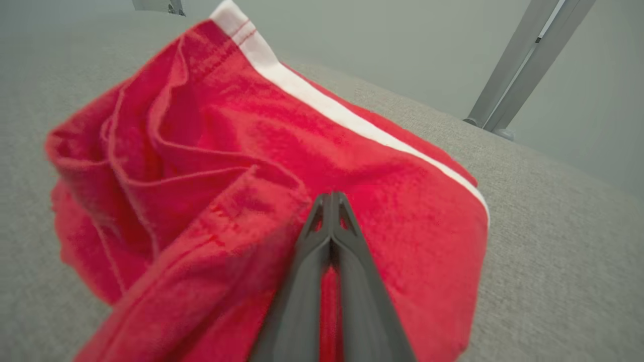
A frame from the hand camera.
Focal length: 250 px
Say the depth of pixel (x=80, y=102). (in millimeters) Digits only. 201
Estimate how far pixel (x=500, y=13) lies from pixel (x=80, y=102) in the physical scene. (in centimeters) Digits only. 55.1
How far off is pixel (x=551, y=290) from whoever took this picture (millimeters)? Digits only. 130
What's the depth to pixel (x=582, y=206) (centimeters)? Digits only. 19.1
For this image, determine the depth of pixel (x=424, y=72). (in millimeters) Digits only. 485
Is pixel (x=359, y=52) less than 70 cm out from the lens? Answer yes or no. Yes.
